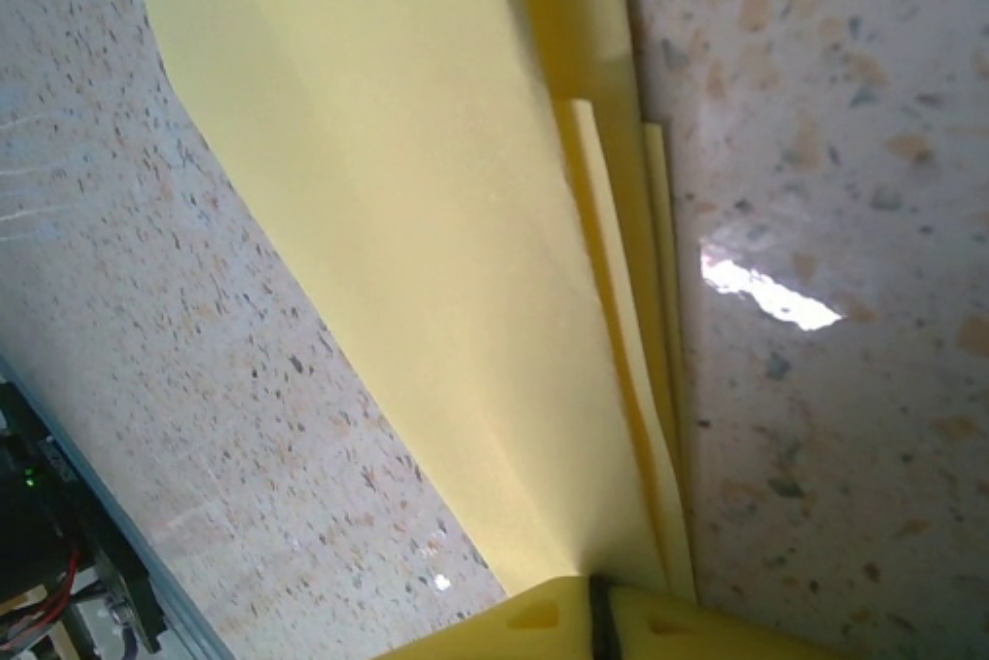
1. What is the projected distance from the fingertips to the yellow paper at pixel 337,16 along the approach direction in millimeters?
Estimated 25 millimetres.
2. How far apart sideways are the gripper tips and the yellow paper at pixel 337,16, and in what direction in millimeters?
32 millimetres left, roughly.
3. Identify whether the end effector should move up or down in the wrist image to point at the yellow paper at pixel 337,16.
Looks like up.
